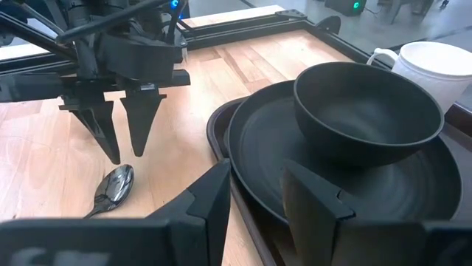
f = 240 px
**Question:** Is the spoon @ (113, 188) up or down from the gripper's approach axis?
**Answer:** down

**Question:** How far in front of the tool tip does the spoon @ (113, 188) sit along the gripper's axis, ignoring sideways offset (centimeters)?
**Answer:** 12.6 cm

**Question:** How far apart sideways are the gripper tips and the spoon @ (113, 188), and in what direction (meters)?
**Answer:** left: 0.145 m

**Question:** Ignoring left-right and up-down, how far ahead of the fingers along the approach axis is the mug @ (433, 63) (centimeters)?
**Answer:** 20.7 cm

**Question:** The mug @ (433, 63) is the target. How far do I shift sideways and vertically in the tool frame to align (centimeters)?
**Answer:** right: 23.3 cm / up: 3.4 cm

